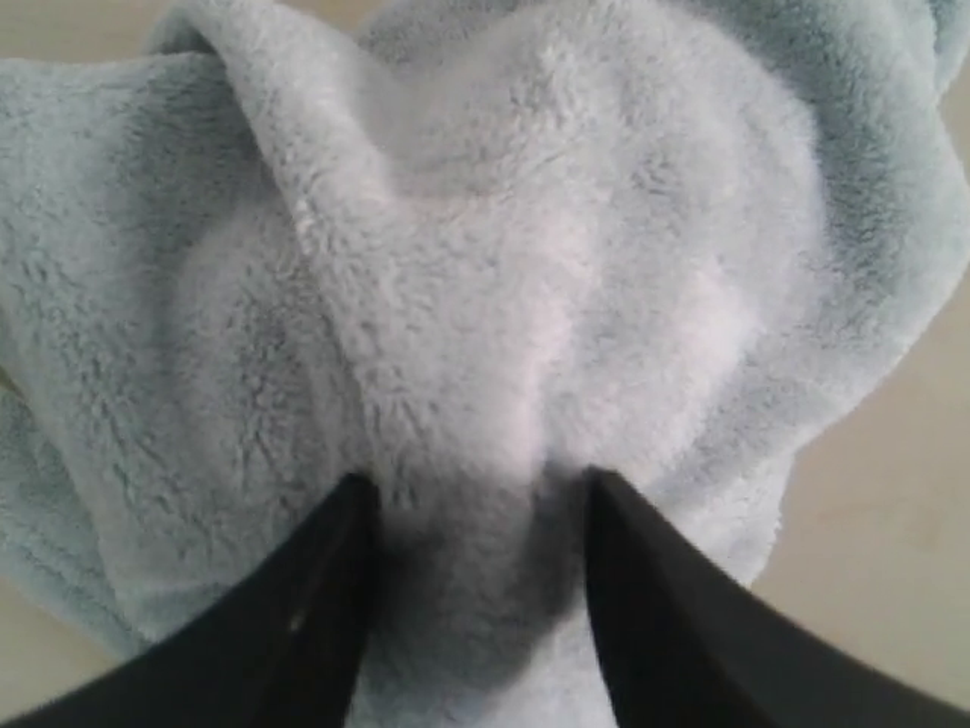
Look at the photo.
Q: Is the towel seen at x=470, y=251 within a radius of 33 millimeters around the gripper fingertips? Reply YES or NO.
A: NO
